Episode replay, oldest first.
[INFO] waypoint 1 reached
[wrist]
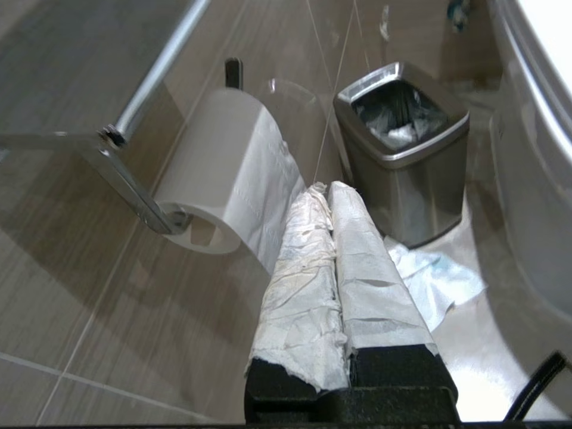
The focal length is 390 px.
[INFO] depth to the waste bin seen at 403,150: 64.1 cm.
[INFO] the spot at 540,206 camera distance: 59.9 cm.
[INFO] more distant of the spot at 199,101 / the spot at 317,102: The spot at 317,102.
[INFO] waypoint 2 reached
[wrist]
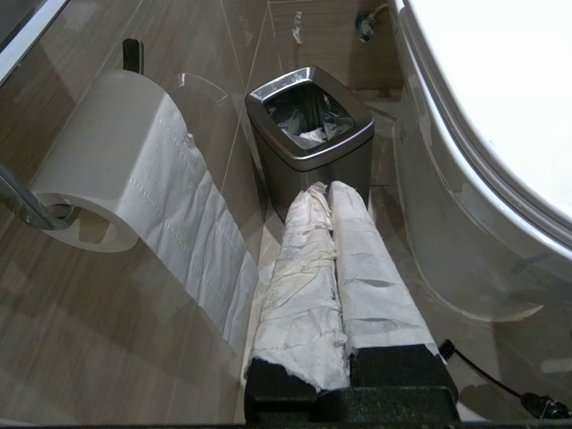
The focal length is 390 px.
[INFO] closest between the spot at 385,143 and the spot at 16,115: The spot at 16,115.
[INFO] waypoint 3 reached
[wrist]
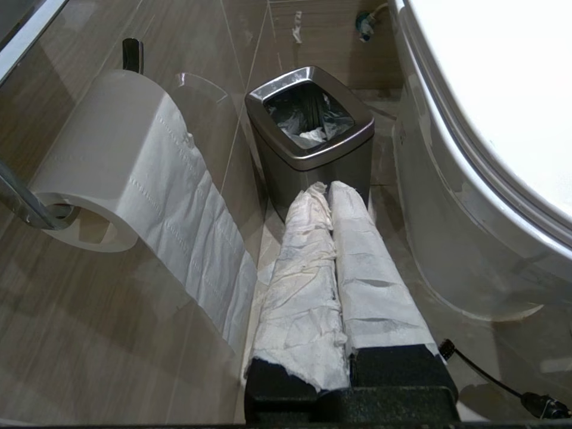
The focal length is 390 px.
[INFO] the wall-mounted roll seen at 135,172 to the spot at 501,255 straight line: 41.2 cm.
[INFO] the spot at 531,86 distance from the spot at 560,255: 19.2 cm.
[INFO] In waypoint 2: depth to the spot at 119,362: 36.9 cm.
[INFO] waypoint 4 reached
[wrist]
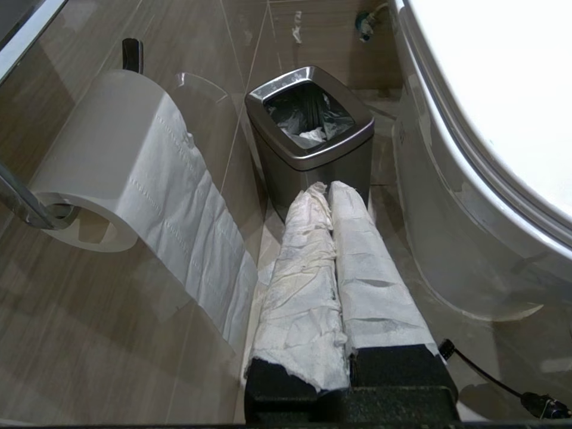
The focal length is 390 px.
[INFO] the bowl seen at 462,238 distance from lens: 53.1 cm.
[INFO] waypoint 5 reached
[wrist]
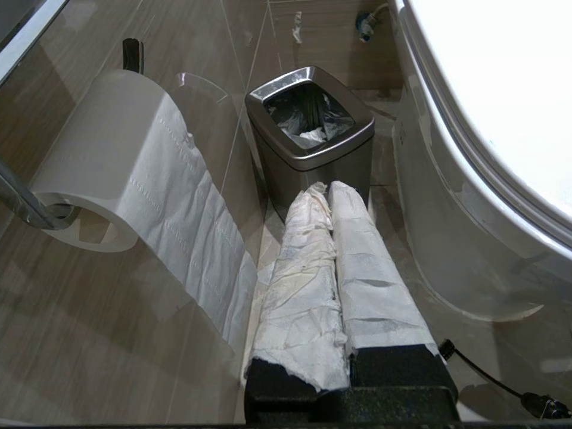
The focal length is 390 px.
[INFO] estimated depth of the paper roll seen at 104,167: 21.8 cm.
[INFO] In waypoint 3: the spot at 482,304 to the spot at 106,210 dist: 66.5 cm.
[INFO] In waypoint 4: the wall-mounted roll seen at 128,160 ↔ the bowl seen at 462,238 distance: 45.9 cm.
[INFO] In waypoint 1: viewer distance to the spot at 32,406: 21.6 cm.
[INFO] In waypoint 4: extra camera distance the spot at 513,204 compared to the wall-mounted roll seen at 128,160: 15.4 cm.
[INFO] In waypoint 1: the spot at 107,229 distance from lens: 26.7 cm.
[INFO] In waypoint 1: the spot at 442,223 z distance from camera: 79.8 cm.
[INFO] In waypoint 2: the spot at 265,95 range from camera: 77.3 cm.
